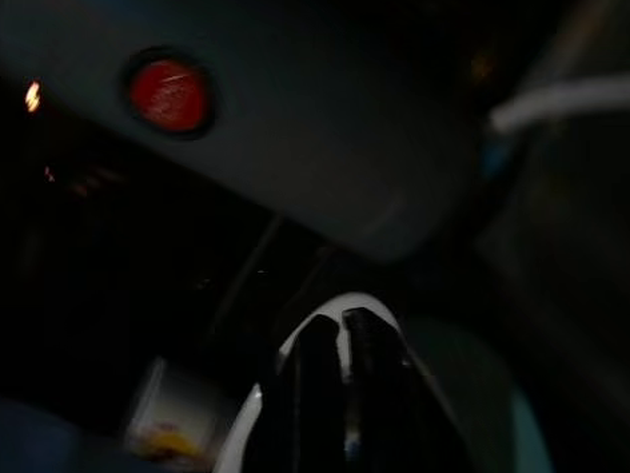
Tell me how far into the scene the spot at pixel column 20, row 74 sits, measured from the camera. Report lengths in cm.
26.3 cm from the camera.

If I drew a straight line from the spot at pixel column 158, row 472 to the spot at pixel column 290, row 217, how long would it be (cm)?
Just about 26.1 cm.

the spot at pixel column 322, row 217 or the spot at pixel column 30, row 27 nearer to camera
It's the spot at pixel column 30, row 27.

